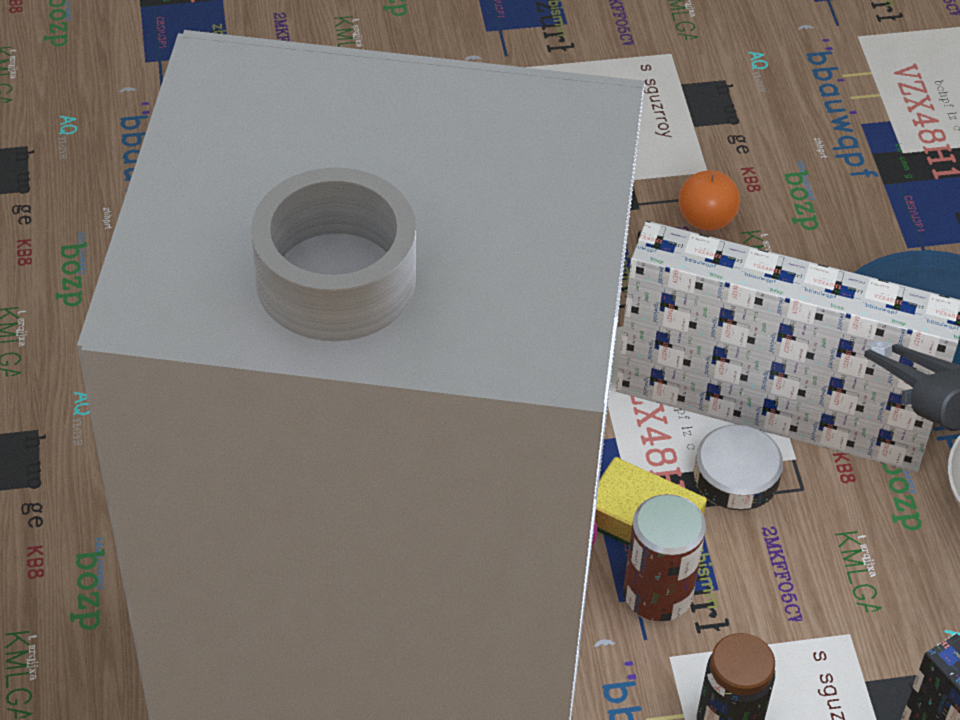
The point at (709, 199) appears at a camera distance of 7.5 feet.
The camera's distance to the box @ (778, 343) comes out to 6.8 feet.
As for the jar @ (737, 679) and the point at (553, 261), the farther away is the jar @ (737, 679).
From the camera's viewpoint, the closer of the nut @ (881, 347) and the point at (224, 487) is the point at (224, 487).
